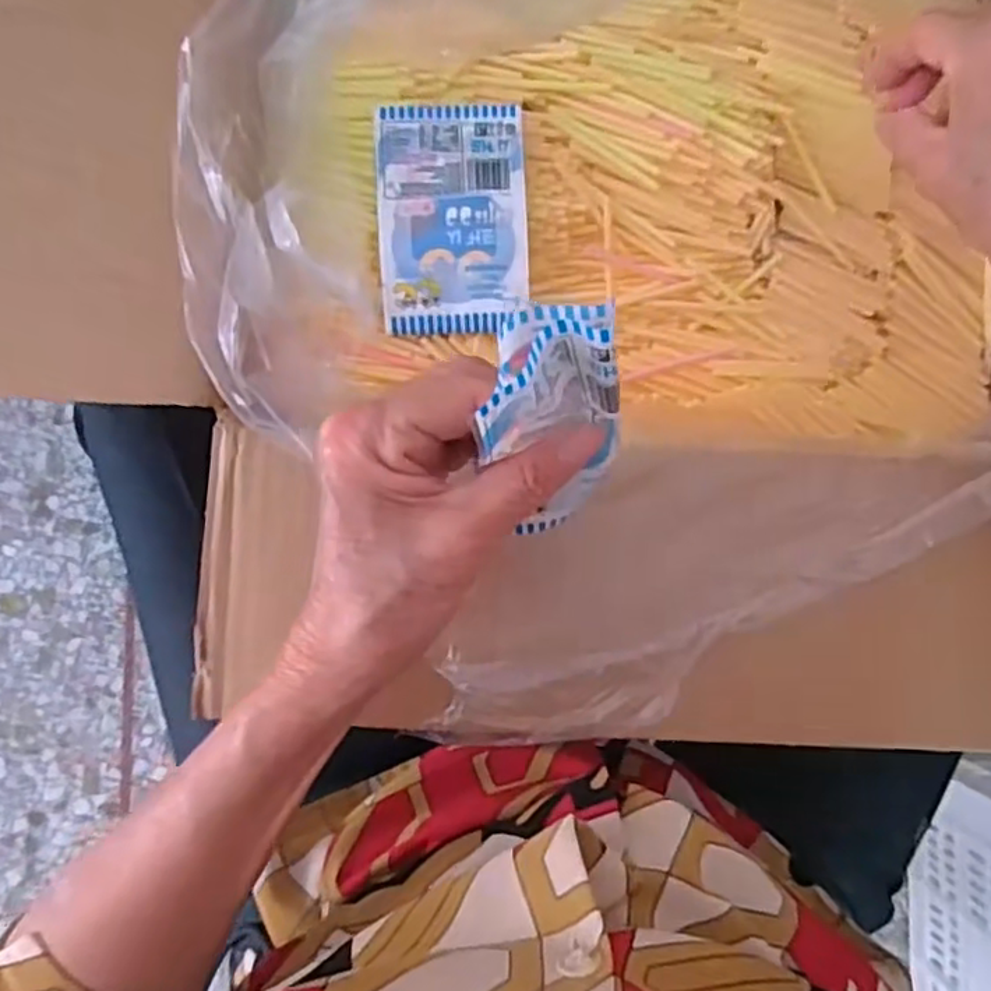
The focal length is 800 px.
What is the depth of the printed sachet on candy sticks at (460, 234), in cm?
37.8
